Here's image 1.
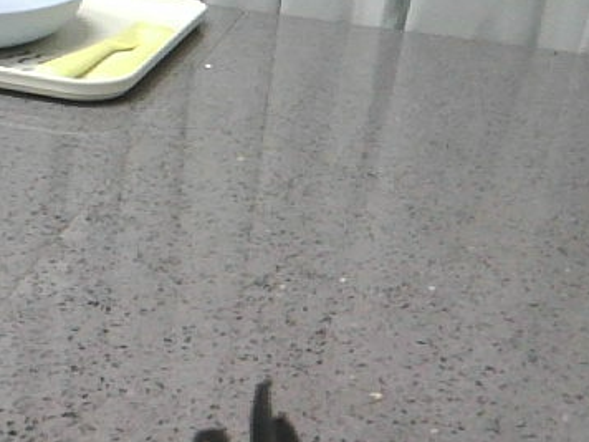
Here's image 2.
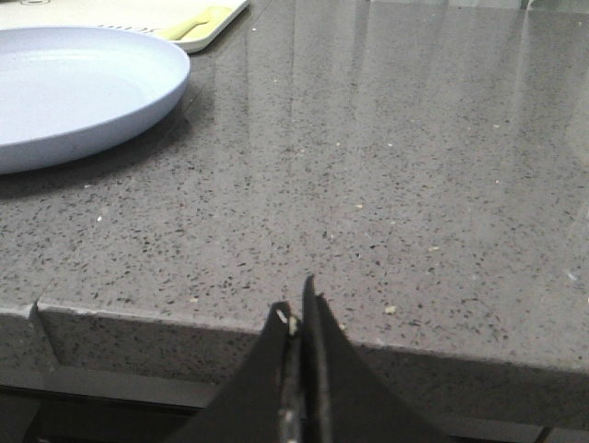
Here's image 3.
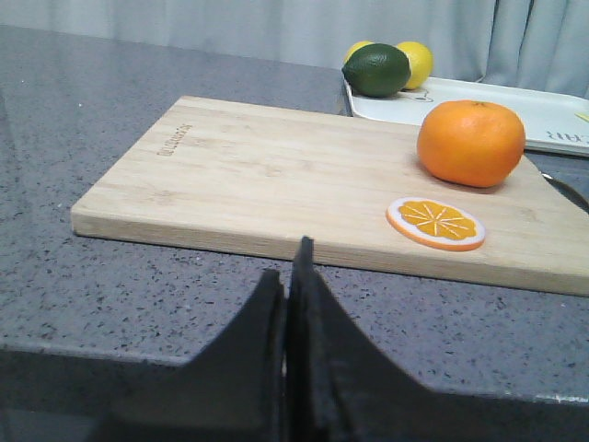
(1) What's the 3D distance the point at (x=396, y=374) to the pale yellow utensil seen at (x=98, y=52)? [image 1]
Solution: 0.354 m
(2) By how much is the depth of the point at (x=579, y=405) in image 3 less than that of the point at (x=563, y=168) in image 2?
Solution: 0.090 m
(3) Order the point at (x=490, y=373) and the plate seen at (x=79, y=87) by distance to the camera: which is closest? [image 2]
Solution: The point at (x=490, y=373)
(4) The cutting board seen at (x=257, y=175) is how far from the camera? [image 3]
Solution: 0.316 m
